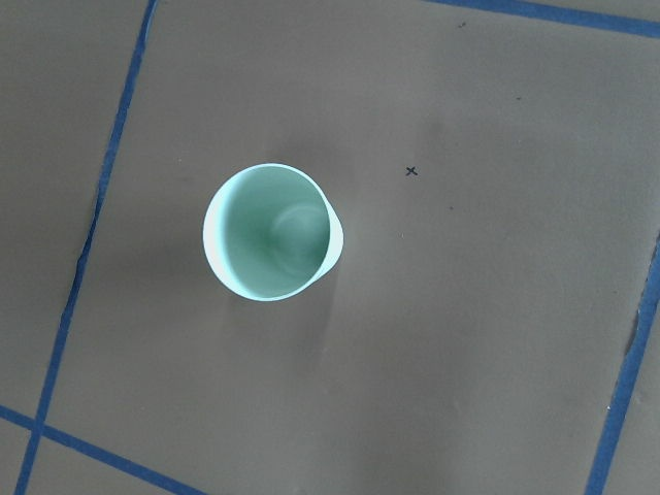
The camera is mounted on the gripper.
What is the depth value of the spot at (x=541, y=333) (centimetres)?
From the lens, the spot at (x=541, y=333) is about 30.9 cm away.
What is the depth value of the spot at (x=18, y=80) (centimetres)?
From the lens, the spot at (x=18, y=80) is about 40.4 cm away.
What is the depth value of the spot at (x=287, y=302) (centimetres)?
From the lens, the spot at (x=287, y=302) is about 34.6 cm away.
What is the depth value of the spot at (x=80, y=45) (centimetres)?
From the lens, the spot at (x=80, y=45) is about 39.2 cm away.
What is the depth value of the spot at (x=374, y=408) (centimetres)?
From the lens, the spot at (x=374, y=408) is about 33.0 cm away.
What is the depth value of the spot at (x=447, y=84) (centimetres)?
From the lens, the spot at (x=447, y=84) is about 32.8 cm away.
